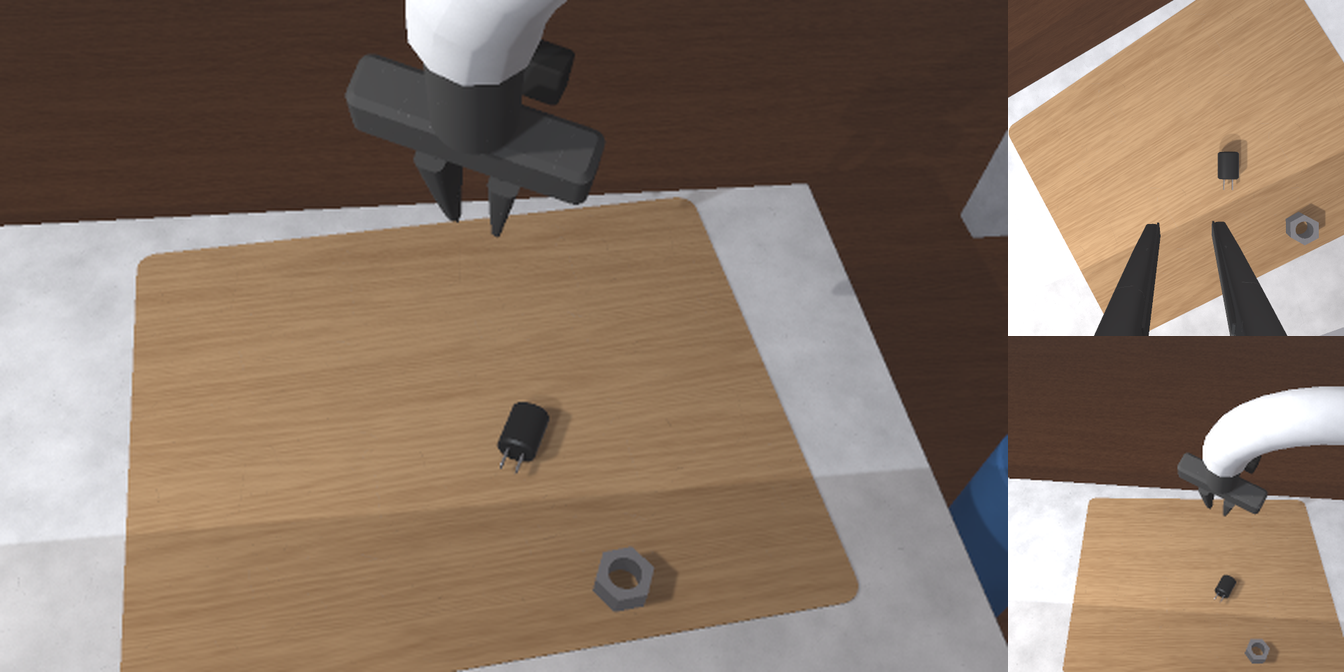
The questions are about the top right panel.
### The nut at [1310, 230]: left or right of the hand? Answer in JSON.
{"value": "right"}

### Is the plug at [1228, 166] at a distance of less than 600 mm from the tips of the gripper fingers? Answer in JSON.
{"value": true}

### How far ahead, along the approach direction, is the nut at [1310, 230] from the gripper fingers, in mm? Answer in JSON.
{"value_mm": 176}

